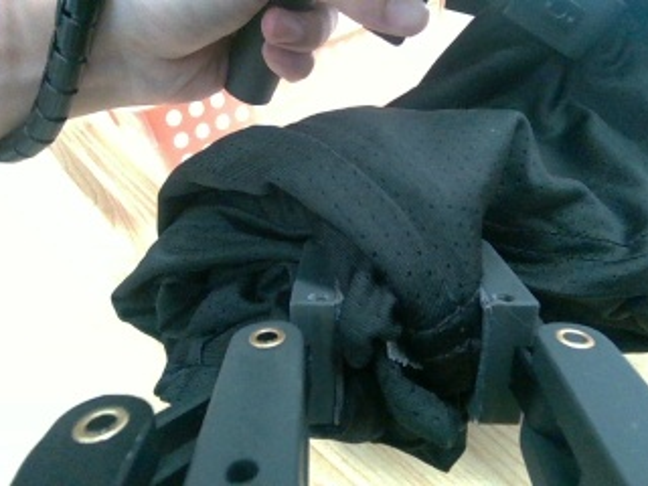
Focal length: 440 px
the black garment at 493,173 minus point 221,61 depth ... -0.094m.
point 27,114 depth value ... 0.172m.
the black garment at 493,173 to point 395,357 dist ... 0.044m.
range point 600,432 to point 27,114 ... 0.201m.
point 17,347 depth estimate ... 0.246m.
